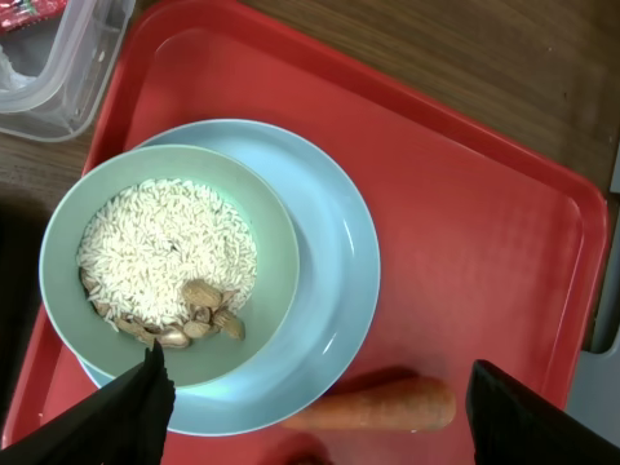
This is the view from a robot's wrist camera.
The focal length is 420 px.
how do i move the hand so it points straight at the plate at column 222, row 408, left/right and up/down left: 5.9 cm / down: 13.7 cm
Tell me how far the end effector's fingertips are from the bowl at column 199, row 363. 14.2 cm
Please estimate the fingertips' distance from the red tray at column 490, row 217. 28.2 cm
Robot, how far forward along the gripper's pointing direction is the plate from your fingertips? 11.2 cm
